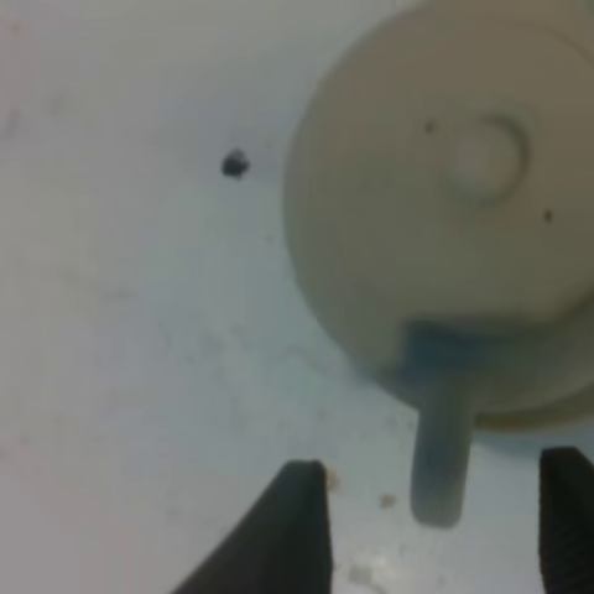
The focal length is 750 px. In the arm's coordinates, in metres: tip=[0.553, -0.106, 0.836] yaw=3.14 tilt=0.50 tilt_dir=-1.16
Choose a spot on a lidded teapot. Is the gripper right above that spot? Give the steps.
Lidded teapot: at (494, 185)
Spot straight below the gripper: (438, 457)
Gap right in the image ≈ 0.012 m
Gap up in the image ≈ 0.050 m
Image right, in the arm's axes = (cos(yaw), sin(yaw)) = (cos(3.14), sin(3.14)) = (-1.000, 0.002)
Image up, in the arm's axes = (-sin(yaw), cos(yaw)) = (-0.002, -1.000)
Move = gap right × image right + gap up × image up = 0.012 × (-1.000, 0.002) + 0.050 × (-0.002, -1.000) = (-0.012, -0.050) m
New position = tip + move = (0.553, -0.106) + (-0.012, -0.050) = (0.541, -0.156) m
Distance to move = √((-0.012)² + (-0.050)²) = 0.051 m
Lined up (within 0.02 m)? 0.051 ≥ 0.02, so no
